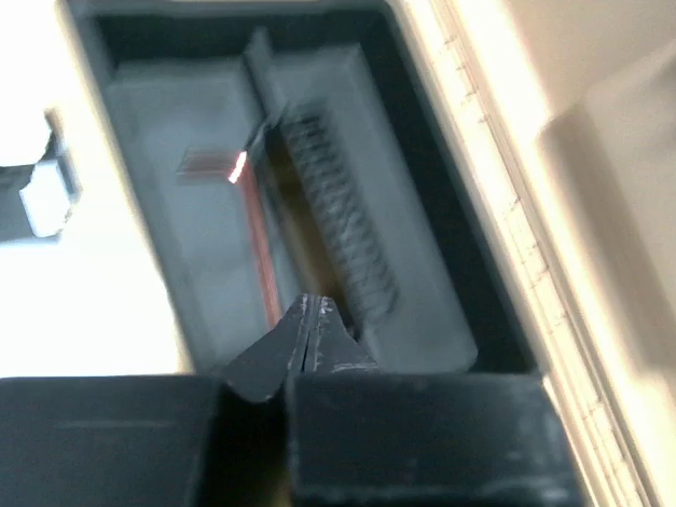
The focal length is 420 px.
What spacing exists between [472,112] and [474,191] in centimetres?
5.1

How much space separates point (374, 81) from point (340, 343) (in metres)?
0.255

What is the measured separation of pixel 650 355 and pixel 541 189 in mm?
125

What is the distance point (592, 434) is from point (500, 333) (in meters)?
0.083

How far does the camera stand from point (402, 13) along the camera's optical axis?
0.286m

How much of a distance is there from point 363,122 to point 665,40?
16.9 cm

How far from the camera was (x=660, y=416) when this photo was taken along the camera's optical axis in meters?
0.265

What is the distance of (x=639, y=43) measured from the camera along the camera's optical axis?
0.748ft

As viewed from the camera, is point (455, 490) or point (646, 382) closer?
point (455, 490)

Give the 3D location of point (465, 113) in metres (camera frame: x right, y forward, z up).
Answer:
(0.082, 0.276, 0.091)

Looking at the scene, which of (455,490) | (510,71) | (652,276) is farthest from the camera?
(510,71)

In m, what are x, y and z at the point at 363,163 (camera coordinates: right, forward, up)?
(0.018, 0.290, 0.061)

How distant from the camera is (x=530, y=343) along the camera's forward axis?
268 mm

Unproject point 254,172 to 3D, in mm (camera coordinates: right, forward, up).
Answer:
(-50, 256, 49)

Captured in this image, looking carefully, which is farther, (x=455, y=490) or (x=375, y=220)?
(x=375, y=220)

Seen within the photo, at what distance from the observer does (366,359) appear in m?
0.089

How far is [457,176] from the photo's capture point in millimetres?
278

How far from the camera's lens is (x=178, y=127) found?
0.244 metres

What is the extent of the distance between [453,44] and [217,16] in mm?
150

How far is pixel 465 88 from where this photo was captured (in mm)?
277

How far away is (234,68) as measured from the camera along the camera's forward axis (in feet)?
0.869

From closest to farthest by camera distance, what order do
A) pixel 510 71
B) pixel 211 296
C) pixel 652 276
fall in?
pixel 211 296 → pixel 652 276 → pixel 510 71

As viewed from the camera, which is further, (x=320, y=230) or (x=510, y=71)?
(x=510, y=71)
